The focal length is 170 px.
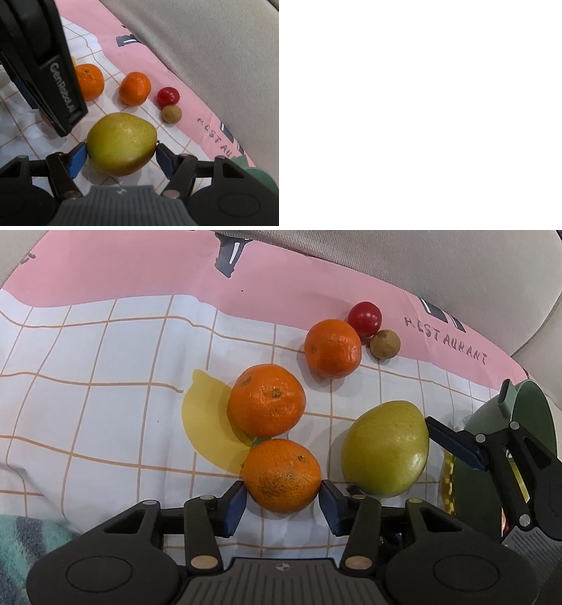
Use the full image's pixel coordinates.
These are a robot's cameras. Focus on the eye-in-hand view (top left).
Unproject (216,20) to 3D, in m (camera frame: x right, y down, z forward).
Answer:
(0.153, -0.175, 0.266)

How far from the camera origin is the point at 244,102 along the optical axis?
0.286 meters

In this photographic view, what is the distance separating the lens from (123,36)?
0.925ft

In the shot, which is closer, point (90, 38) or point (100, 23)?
point (90, 38)

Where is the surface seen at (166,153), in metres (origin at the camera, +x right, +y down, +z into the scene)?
(0.019, 0.029, 0.119)

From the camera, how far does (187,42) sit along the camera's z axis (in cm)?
30.3

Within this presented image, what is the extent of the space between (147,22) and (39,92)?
328mm

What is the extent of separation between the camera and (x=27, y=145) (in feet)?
0.464

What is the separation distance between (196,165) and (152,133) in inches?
2.21

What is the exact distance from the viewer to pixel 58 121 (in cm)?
8.1

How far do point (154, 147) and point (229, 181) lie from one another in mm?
79

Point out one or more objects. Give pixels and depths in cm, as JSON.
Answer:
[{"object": "yellow-green pear", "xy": [122, 143], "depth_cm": 12.2}]

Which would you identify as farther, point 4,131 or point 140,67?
point 140,67

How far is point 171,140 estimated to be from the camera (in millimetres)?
223

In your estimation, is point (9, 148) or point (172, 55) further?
point (172, 55)

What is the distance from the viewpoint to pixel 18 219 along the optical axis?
36 millimetres

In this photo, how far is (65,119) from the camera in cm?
8.3

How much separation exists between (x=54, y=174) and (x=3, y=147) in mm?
113
